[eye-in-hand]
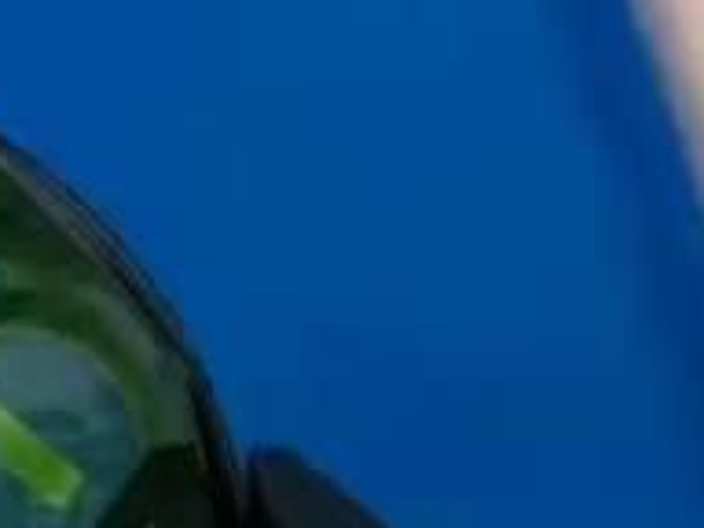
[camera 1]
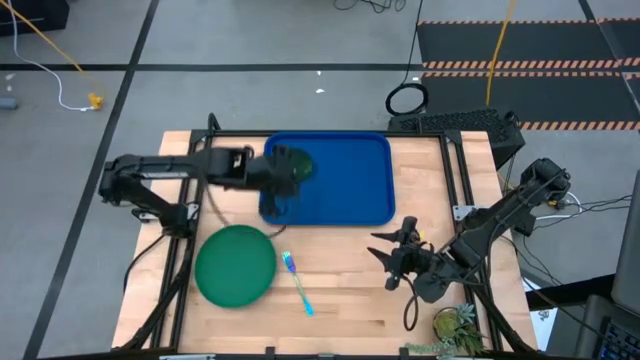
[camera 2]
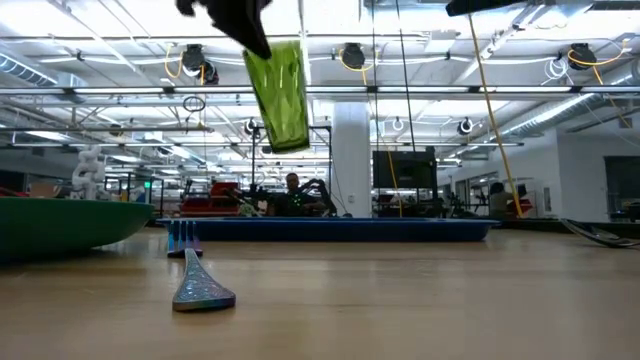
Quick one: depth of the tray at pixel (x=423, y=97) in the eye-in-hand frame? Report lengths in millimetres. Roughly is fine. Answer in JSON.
{"result_mm": 362}
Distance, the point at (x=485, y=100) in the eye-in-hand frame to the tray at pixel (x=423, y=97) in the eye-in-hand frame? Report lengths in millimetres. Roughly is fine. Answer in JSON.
{"result_mm": 19}
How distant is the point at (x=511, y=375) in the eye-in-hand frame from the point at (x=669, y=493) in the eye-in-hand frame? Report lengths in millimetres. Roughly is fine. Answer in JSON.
{"result_mm": 50}
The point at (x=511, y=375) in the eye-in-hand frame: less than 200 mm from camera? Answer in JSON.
{"result": false}
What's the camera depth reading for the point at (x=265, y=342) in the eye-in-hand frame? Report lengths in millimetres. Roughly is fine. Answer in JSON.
{"result_mm": 371}
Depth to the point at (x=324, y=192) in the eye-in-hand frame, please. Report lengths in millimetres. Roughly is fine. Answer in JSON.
{"result_mm": 369}
